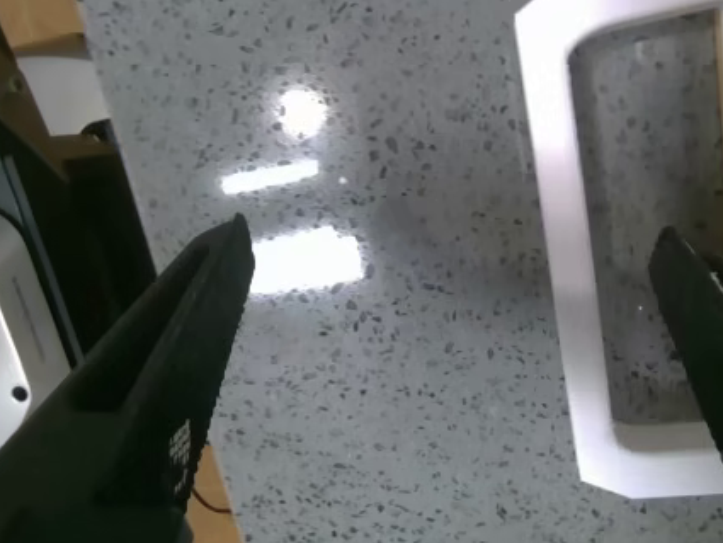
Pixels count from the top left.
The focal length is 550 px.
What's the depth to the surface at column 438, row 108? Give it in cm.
17.4
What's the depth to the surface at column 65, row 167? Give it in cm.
30.3
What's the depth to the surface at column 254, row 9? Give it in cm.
17.9
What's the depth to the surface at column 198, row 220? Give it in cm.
20.2
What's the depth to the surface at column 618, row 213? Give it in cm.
17.0
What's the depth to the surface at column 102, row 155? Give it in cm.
33.4
